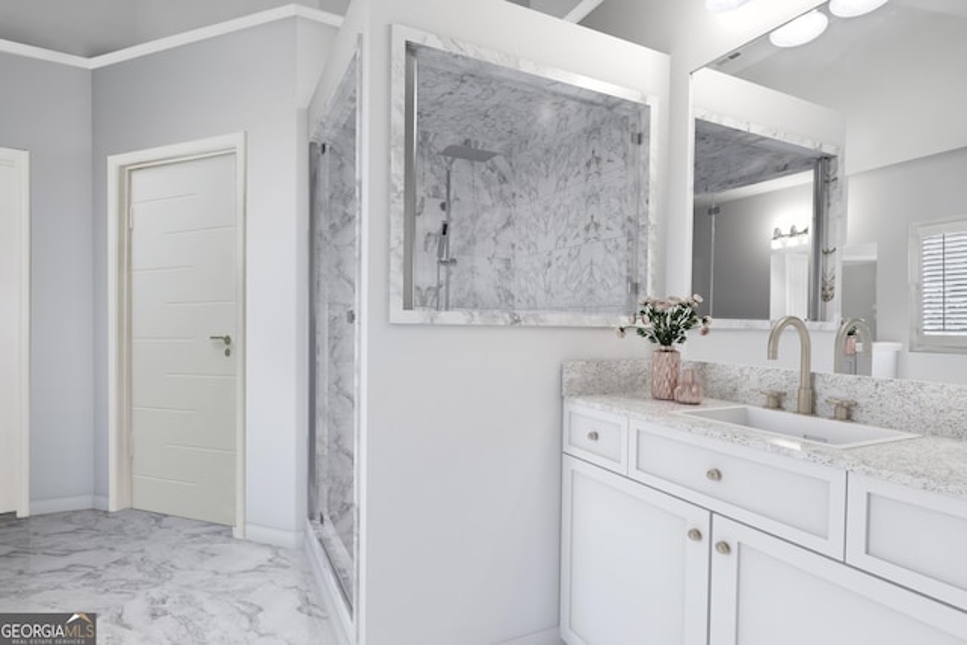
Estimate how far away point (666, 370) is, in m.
1.944
